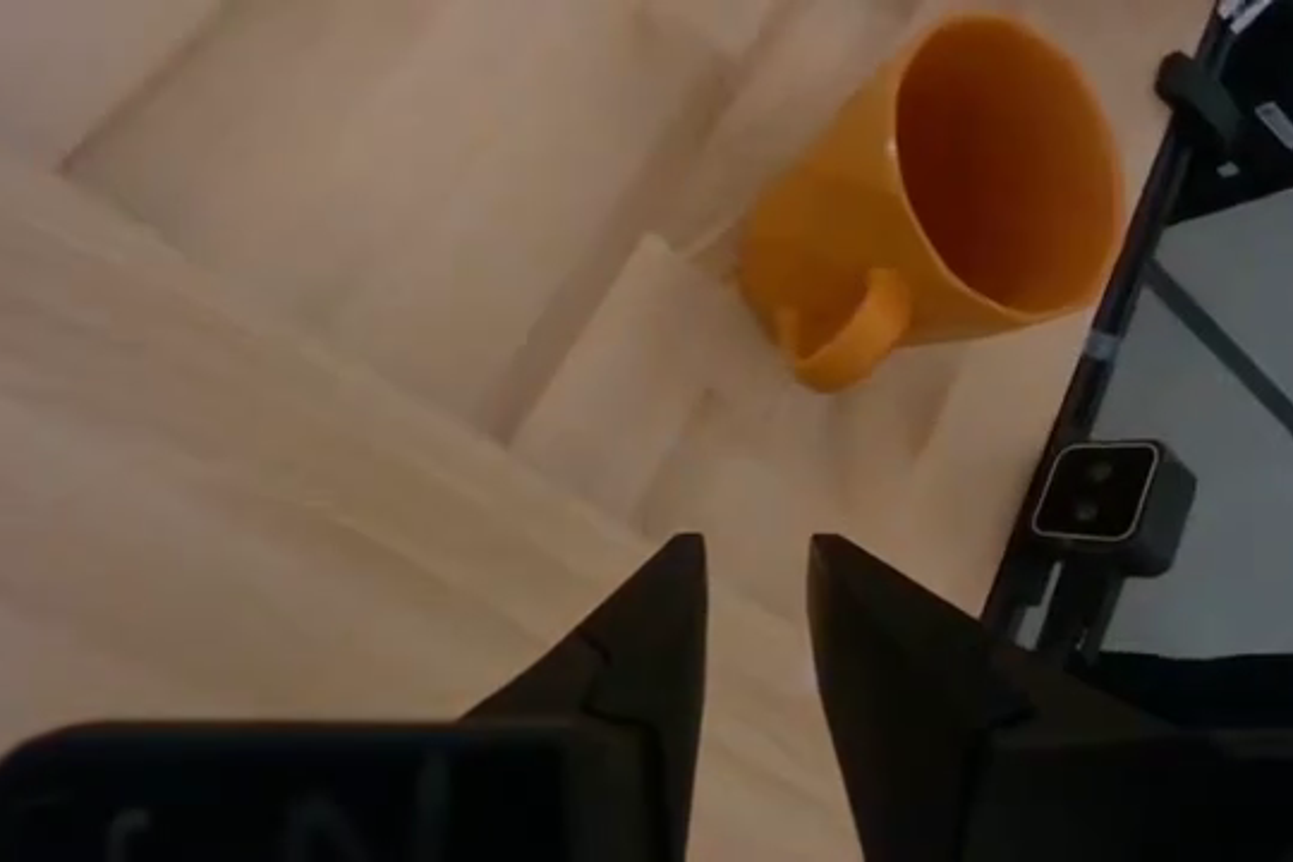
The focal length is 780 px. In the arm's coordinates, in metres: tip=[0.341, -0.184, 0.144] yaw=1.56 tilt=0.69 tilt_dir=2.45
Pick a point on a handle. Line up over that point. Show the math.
Handle: at (853, 350)
Where the gripper would land: (536, 575)
Gap right in the image ≈ 0.074 m
Gap up in the image ≈ 0.060 m
Image right, in the arm's axes = (cos(yaw), sin(yaw)) = (cos(1.56), sin(1.56)) = (0.011, 1.000)
Image up, in the arm's axes = (-sin(yaw), cos(yaw)) = (-1.000, 0.011)
Move = gap right × image right + gap up × image up = 0.074 × (0.011, 1.000) + 0.060 × (-1.000, 0.011) = (-0.059, 0.075) m
Target = tip + move = (0.341, -0.184) + (-0.059, 0.075) = (0.282, -0.109) m
Length of the move = √((-0.059)² + 0.075²) = 0.095 m
Already lined up (within 0.02 m)? 0.095 ≥ 0.02, so no
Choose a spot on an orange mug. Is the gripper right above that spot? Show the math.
Orange mug: at (985, 207)
Where the gripper would land: (536, 575)
Gap right in the image ≈ 0.145 m
Gap up in the image ≈ 0.125 m
Image right, in the arm's axes = (cos(yaw), sin(yaw)) = (cos(1.56), sin(1.56)) = (0.011, 1.000)
Image up, in the arm's axes = (-sin(yaw), cos(yaw)) = (-1.000, 0.011)
Move = gap right × image right + gap up × image up = 0.145 × (0.011, 1.000) + 0.125 × (-1.000, 0.011) = (-0.123, 0.146) m
Target = tip + move = (0.341, -0.184) + (-0.123, 0.146) = (0.218, -0.038) m
Length of the move = √((-0.123)² + 0.146²) = 0.191 m
Lined up (within 0.02 m)? 0.191 ≥ 0.02, so no
